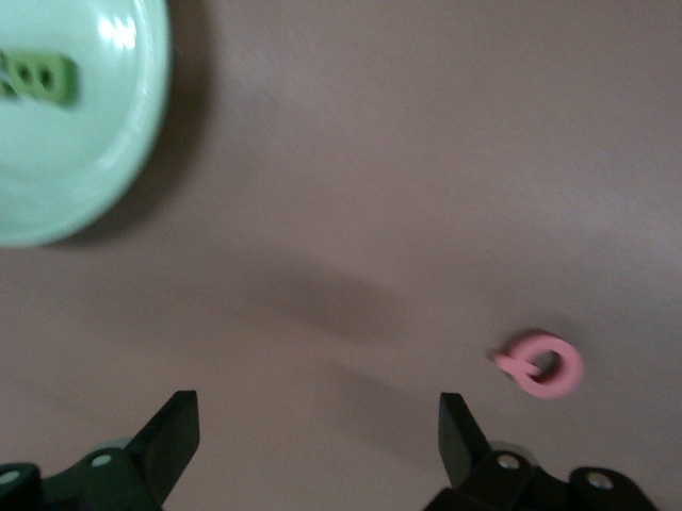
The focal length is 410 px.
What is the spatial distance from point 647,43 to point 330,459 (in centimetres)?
26.0

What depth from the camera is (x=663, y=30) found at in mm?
176

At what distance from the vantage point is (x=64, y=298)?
24.5 cm

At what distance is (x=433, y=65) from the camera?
191 millimetres

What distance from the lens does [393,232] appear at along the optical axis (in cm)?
20.9

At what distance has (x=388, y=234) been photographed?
0.210 meters

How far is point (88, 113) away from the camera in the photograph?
21.5 cm

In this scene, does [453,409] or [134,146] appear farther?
[134,146]

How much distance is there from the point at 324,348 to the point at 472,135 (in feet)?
0.437

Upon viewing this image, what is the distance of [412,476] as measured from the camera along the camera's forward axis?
0.235 metres

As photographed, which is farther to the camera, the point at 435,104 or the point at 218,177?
the point at 218,177

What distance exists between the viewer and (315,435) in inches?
9.42

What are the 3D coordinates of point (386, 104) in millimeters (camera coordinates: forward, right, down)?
(198, 20, -75)

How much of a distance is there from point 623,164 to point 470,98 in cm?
7.7

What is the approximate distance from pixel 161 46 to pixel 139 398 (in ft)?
0.650

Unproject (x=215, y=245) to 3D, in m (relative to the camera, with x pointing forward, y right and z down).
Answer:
(0.224, -0.070, -0.008)

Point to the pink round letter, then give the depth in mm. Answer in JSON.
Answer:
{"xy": [544, 365], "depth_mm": 211}

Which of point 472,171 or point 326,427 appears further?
point 326,427
